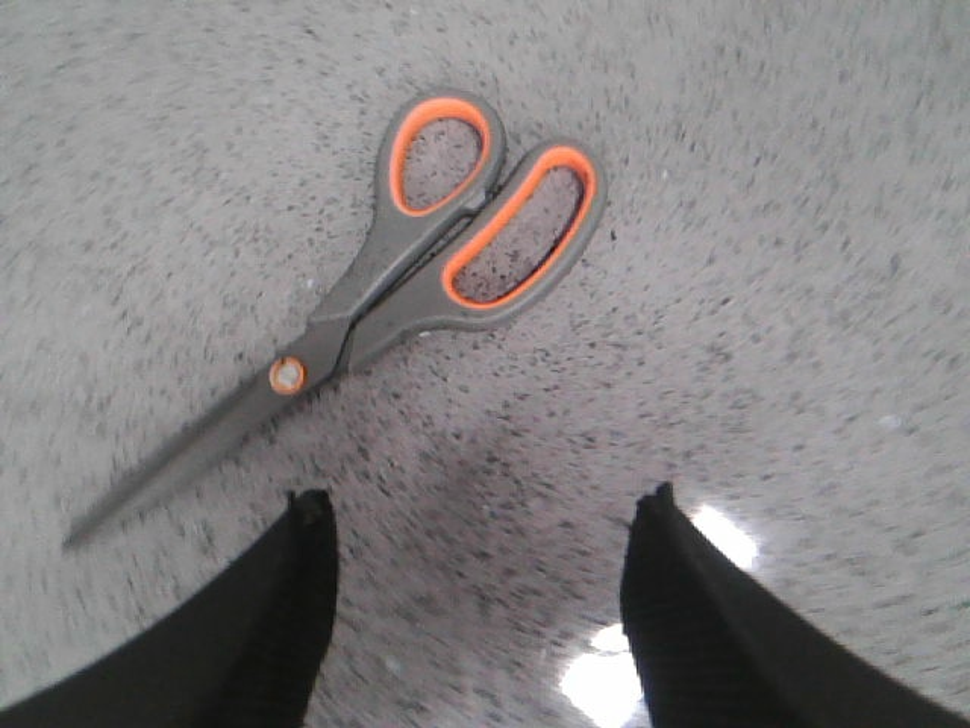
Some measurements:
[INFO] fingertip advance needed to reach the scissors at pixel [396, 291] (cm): 12.8
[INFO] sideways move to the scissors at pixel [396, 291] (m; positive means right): -0.026
